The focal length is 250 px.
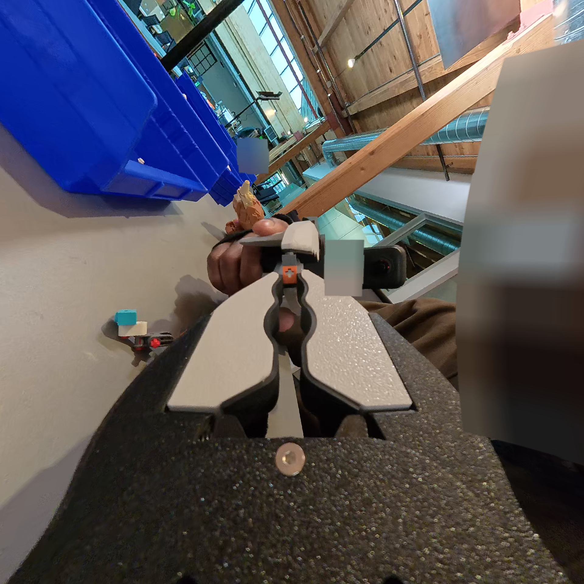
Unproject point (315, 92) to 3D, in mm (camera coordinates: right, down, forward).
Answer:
(462, -3974, 4868)

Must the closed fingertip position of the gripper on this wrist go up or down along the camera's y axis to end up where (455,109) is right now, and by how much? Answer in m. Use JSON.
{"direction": "up", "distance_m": 1.162}

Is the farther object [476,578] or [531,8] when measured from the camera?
[531,8]

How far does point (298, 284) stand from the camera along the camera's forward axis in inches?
4.79

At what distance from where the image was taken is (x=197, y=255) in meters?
0.334

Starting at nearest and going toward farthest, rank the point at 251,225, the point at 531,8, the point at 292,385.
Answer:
the point at 292,385 → the point at 251,225 → the point at 531,8

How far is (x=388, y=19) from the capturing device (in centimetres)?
308.3

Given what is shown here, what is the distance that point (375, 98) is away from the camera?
3848 mm

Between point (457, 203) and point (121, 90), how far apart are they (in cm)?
350.7

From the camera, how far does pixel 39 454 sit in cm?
9.6

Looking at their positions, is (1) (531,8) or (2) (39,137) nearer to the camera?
(2) (39,137)

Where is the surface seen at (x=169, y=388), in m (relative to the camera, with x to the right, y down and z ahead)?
(-0.034, 0.027, 0.068)

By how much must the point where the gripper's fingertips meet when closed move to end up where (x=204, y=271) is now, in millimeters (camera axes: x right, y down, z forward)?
(-115, -18, 179)

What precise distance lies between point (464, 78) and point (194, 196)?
6.834 feet

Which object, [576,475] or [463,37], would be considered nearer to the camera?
[576,475]

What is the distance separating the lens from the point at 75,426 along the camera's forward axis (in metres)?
0.111

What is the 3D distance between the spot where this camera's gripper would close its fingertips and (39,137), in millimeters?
208

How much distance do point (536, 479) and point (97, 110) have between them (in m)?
0.423

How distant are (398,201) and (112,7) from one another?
3.908 meters

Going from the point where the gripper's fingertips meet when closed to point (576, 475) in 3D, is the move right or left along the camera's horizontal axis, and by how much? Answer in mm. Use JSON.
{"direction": "right", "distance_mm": 215}

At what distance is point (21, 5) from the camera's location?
148mm

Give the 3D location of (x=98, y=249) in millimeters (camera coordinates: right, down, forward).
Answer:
(-146, -32, 185)

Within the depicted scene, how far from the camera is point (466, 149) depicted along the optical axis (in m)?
3.030

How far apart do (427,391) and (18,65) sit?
0.959 feet

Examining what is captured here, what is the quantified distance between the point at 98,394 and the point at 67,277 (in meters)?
0.076

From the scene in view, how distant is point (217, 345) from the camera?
0.267 ft

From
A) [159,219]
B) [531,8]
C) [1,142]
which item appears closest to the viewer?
[1,142]
